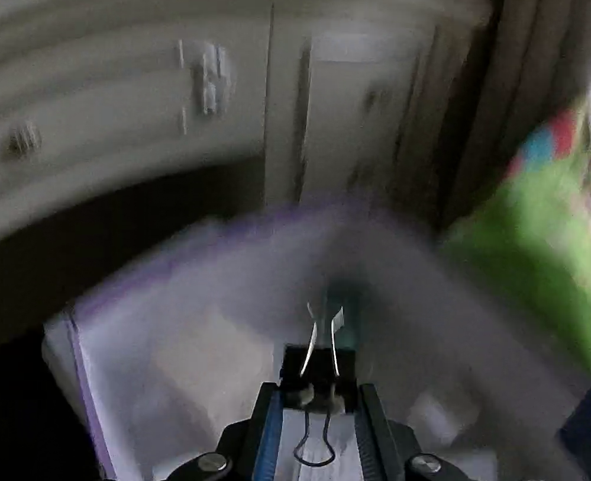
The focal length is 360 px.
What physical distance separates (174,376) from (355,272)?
18.9cm

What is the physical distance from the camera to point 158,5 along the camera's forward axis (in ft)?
0.745

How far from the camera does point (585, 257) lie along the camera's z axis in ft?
0.797

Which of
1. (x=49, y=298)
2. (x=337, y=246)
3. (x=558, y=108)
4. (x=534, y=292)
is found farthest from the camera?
(x=49, y=298)

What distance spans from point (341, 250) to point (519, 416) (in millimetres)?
196

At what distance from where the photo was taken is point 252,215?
428mm

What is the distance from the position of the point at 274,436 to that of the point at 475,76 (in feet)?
1.916

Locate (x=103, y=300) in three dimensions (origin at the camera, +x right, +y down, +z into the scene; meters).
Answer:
(-0.119, 0.033, 0.202)

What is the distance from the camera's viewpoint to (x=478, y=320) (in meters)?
0.225

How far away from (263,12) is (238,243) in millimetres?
206

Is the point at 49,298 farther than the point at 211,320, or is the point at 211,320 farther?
the point at 49,298

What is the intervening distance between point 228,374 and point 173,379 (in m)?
0.031

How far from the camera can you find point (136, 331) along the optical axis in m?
0.225

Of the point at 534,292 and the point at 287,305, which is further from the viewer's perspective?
the point at 287,305

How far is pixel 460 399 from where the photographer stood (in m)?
0.233

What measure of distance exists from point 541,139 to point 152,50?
38.1cm

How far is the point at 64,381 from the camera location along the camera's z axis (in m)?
0.271

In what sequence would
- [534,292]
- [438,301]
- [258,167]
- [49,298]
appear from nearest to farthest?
[534,292], [438,301], [258,167], [49,298]

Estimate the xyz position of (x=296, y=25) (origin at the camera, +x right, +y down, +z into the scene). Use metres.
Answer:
(-0.002, -0.202, 0.298)

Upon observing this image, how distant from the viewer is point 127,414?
9.27 inches

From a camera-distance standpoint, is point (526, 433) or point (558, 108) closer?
point (526, 433)

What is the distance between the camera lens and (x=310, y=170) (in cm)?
41.4

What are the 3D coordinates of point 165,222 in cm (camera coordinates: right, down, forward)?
(-16.8, -2.7, 45.6)
